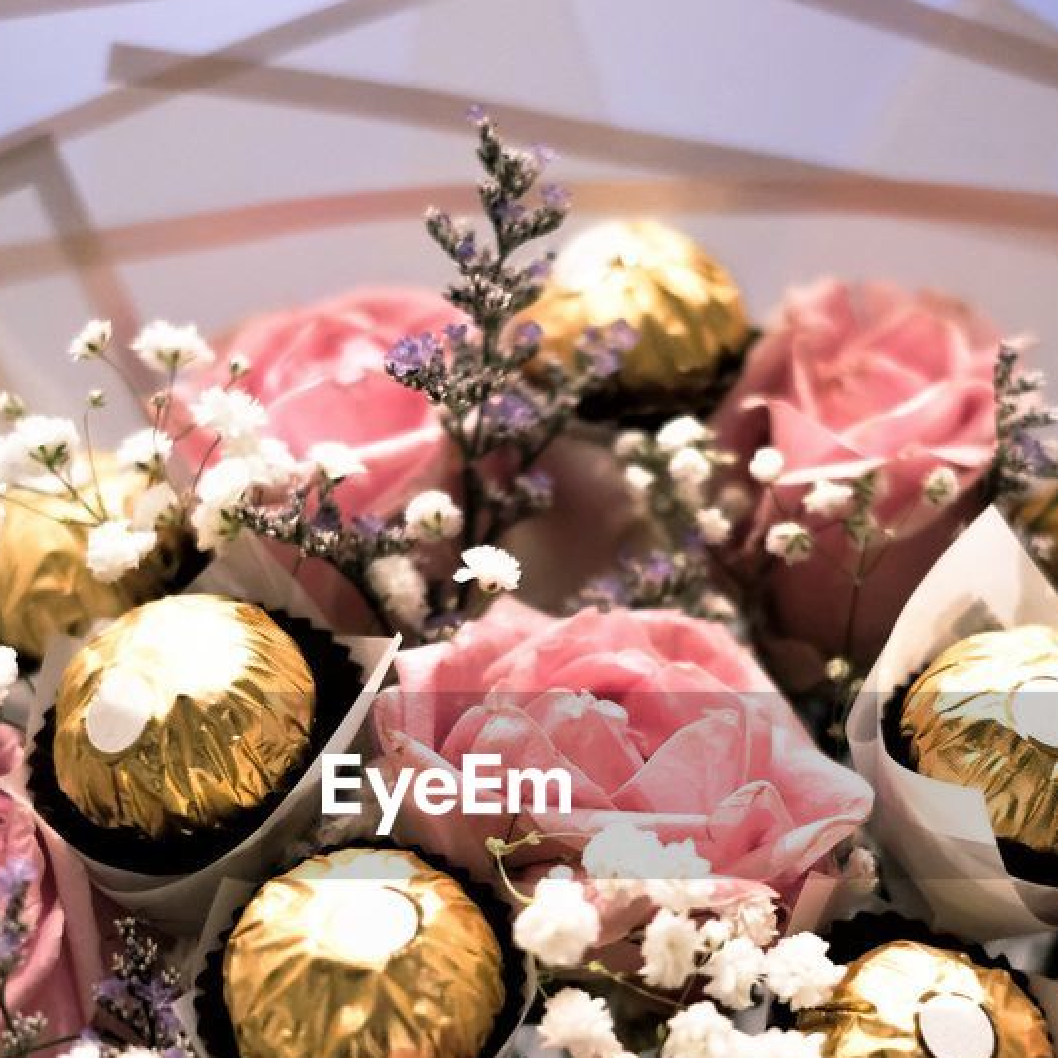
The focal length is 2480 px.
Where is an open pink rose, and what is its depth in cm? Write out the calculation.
Position in the image: (621, 742)
Edge pixels: (396, 687), (870, 804)
Span in the image = √((870 − 396)² + (804 − 687)²) = 488 px
True span ≈ 5.2 cm
Distance = focal length × true span ÷ span in the image = 2480 × 5.2 ÷ 488 = 26.4 cm
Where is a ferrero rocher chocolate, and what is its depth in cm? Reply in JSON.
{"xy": [1041, 736], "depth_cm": 26.9}
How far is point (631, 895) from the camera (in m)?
0.251
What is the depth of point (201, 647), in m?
0.264
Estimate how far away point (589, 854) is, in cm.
25.2
